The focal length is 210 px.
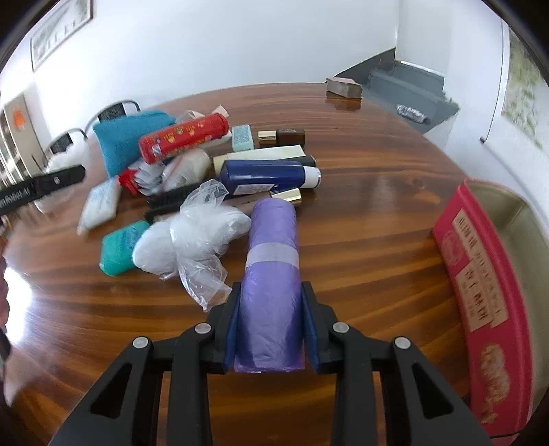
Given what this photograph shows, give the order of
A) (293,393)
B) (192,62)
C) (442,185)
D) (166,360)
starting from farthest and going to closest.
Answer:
(192,62) → (442,185) → (293,393) → (166,360)

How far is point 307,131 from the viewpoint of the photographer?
0.291 meters

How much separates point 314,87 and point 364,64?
4.869 ft

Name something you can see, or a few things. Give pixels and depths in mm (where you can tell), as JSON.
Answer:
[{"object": "white cap", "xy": [312, 177], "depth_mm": 181}, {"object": "pale band", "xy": [272, 254]}]

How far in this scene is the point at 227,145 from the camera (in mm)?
234

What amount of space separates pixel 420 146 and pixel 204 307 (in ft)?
1.298

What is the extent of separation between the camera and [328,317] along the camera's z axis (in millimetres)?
86

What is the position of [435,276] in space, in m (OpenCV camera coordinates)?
(0.133, 0.033, 0.130)

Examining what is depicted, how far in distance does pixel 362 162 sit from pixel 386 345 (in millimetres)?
221

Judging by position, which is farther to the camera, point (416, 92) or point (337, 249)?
point (416, 92)

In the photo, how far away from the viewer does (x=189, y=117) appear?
0.754 feet

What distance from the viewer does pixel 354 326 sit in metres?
0.115

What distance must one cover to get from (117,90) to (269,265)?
2229 mm

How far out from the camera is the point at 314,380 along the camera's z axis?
0.097 meters

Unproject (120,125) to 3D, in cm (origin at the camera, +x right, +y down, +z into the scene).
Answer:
(-18.5, -13.6, 18.7)

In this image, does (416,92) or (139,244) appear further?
(416,92)

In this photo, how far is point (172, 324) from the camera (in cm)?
12.0

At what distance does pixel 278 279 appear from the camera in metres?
0.107
